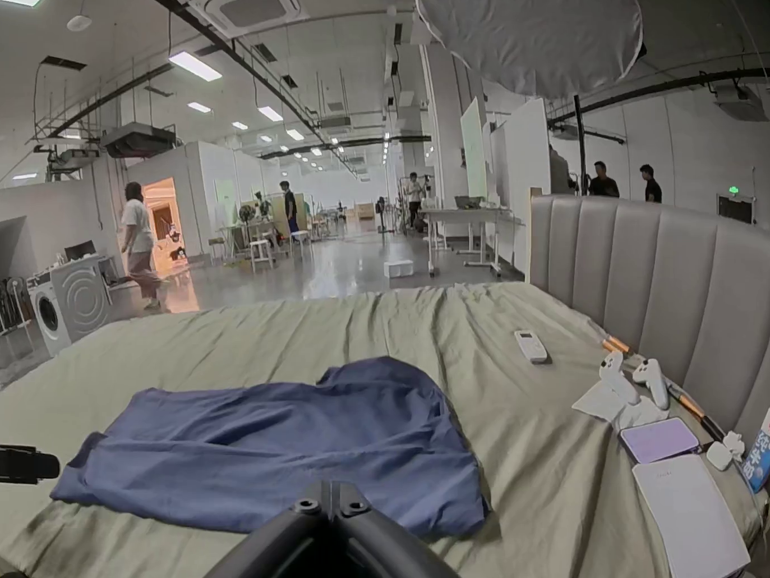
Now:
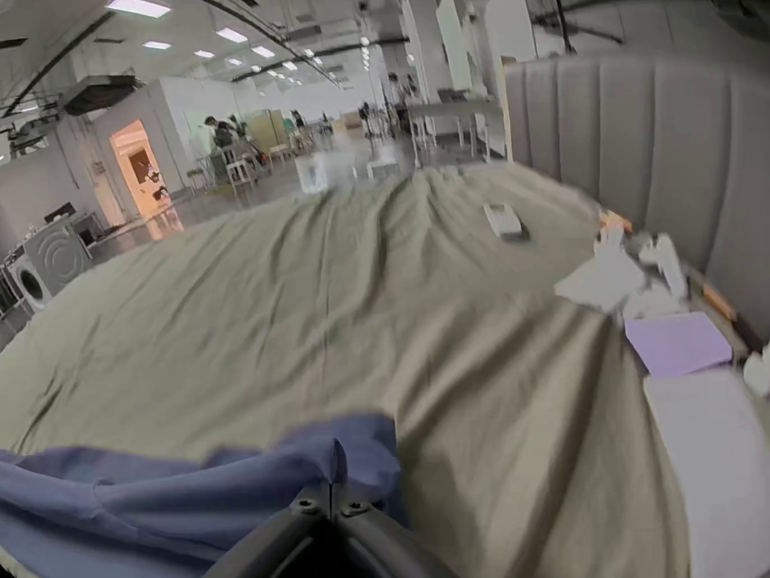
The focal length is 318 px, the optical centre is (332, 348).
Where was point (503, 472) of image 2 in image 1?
[552, 526]
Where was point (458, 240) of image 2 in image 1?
[498, 362]
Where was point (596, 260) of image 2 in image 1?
[601, 382]
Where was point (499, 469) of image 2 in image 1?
[549, 524]
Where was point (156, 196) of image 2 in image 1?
[173, 255]
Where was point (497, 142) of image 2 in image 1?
[505, 249]
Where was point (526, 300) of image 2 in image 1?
[554, 414]
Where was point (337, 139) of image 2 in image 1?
[349, 229]
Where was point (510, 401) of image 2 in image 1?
[550, 484]
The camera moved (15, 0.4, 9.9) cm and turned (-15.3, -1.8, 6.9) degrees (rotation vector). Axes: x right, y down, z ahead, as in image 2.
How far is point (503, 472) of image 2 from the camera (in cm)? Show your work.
Same point in image 1: (552, 526)
Lens distortion: too large to triangulate
Estimated depth ≈ 19.7 cm
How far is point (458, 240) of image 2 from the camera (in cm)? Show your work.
Same point in image 1: (498, 362)
Lens distortion: too large to triangulate
Estimated depth ≈ 47.3 cm
